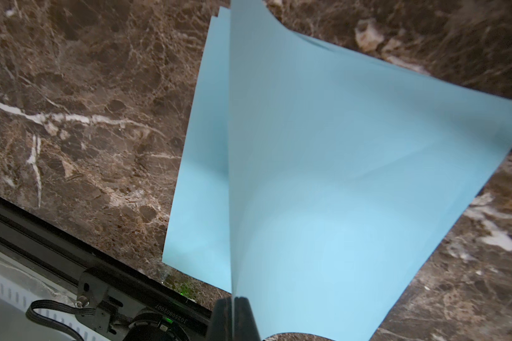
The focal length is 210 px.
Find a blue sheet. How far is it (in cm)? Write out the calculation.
Location: (366, 148)
Endpoints: (265, 337), (375, 59)
Span in pixels = sqrt((375 - 265)^2 + (337 - 59)^2) = 299 px
Real span ≈ 21.5 cm
Distance = focal length * real span / span in pixels = 210 * 21.5 / 299 = 15.1 cm
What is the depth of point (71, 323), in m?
0.208
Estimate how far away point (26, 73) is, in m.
0.178
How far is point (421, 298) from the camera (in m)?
0.155
